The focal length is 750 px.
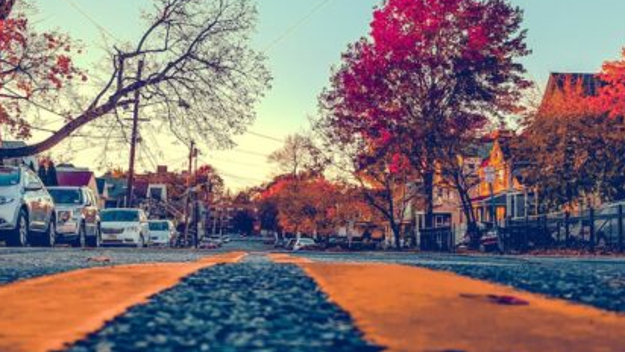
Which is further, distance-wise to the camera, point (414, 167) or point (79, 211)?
point (414, 167)

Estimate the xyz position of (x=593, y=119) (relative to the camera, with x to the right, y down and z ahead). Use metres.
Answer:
(9.69, -1.97, 26.24)

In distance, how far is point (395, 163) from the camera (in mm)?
30206

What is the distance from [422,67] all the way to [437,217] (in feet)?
163

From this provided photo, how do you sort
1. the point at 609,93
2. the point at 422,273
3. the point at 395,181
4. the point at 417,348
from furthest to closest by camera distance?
the point at 395,181 → the point at 609,93 → the point at 422,273 → the point at 417,348

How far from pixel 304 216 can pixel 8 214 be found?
183 ft

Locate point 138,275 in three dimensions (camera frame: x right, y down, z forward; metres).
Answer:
(-0.66, 0.38, 2.83)

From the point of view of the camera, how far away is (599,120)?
2647 centimetres

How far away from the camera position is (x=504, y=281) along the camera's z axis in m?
2.75

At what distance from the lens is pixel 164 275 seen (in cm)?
286

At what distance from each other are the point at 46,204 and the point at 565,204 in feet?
58.4

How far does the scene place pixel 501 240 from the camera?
26.5 metres

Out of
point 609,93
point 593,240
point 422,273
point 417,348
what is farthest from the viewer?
point 609,93

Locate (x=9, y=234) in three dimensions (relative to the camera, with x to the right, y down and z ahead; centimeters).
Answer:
(-634, 122, 1557)

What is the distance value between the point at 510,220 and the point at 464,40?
22.8 feet

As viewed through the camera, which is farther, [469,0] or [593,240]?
[469,0]

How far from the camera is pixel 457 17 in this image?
28.3m

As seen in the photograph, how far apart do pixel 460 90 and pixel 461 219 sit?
125ft

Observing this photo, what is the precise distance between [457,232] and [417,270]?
42.1 m

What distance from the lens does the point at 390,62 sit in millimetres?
28827

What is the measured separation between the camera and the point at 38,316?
1527 mm

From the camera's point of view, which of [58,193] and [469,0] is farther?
[469,0]

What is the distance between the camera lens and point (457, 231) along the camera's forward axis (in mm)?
43930
